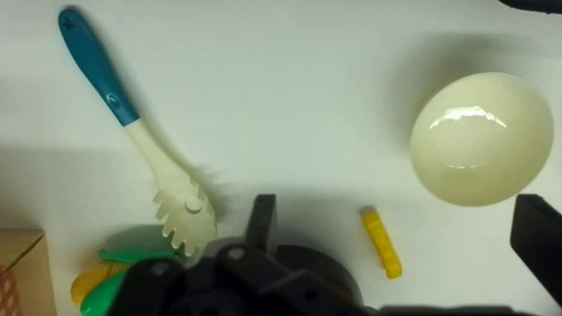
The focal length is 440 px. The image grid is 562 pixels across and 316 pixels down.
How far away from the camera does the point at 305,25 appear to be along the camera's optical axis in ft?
0.84

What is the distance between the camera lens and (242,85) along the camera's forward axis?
0.896 ft

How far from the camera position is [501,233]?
1.011 feet

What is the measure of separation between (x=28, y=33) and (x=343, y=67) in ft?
0.61

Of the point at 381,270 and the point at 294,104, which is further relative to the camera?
the point at 381,270

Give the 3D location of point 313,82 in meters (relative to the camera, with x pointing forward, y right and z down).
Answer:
(0.270, 0.021, -0.047)

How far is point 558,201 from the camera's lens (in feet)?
0.97

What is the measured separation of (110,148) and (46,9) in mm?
89

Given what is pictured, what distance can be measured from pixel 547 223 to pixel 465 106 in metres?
0.14

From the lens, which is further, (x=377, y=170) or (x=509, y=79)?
(x=377, y=170)

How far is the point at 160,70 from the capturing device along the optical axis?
272mm

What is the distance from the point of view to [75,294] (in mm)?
300

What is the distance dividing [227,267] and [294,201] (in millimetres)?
194

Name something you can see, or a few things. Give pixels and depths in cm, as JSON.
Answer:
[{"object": "white table", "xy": [282, 86], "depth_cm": 27.2}]

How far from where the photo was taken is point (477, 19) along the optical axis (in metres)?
0.25

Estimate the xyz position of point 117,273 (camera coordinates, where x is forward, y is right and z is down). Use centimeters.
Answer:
(28.8, -10.4, 7.4)

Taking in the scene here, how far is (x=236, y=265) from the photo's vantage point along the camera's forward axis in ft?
0.37

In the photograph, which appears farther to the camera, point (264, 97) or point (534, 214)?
point (264, 97)
